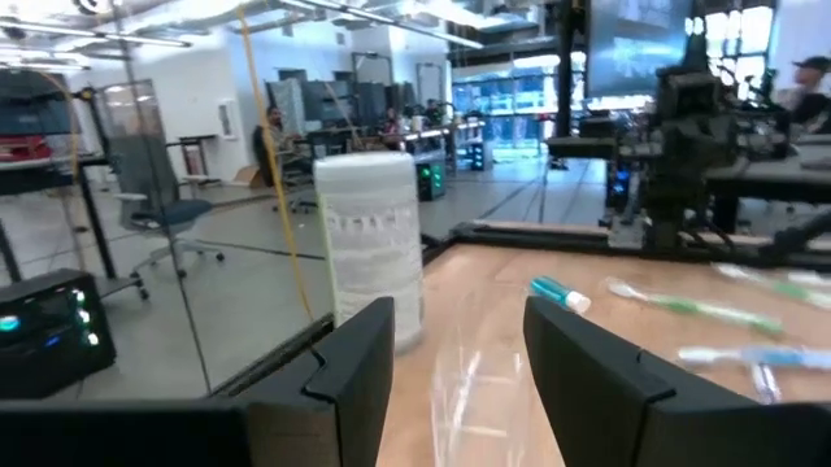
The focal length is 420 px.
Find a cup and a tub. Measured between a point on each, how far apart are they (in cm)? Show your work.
Cup: pixel (470, 388), depth ~ 39.7 cm
Tub: pixel (373, 247), depth ~ 42.4 cm
Offset in the image plane ~ 16.4 cm
Depth offset = 42.4 - 39.7 = 2.7 cm
Straight-line distance = sqrt(offset in the image plane**2 + depth offset**2) = sqrt(16.4**2 + 2.7**2) = 16.6 cm
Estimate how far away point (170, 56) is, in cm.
550.7
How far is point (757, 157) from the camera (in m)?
0.486
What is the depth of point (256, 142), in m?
5.702
